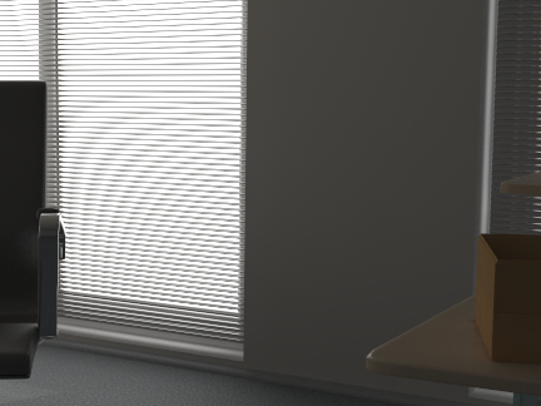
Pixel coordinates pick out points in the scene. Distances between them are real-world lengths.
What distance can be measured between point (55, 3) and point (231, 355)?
1514 millimetres

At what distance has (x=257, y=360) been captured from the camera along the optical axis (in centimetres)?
394

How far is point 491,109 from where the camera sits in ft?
11.9

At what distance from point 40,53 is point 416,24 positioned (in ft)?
5.34

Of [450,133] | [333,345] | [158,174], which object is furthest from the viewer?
[158,174]

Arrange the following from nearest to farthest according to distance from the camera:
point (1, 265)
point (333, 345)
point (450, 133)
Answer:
point (1, 265) → point (450, 133) → point (333, 345)

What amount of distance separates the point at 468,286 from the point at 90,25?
5.92ft

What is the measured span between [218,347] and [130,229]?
59 cm

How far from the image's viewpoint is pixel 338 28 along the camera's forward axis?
369 cm

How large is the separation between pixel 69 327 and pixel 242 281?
844mm

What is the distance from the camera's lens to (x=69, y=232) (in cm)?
434

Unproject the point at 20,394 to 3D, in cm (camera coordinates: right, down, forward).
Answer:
(-83, 64, 365)

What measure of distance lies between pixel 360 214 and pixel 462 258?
1.18ft

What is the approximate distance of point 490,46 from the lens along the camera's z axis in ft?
11.7

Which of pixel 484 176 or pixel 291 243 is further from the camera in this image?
pixel 291 243

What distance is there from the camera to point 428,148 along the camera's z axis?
11.8 ft

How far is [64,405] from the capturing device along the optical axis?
3539mm

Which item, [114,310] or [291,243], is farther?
[114,310]

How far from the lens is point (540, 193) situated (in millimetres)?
1751

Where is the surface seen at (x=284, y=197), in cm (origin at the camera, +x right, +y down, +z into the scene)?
(5, -2, 383)

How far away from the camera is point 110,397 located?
3.64 metres

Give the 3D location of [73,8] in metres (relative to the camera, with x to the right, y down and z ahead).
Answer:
(-0.76, -0.75, 4.22)

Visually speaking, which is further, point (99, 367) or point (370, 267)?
point (99, 367)
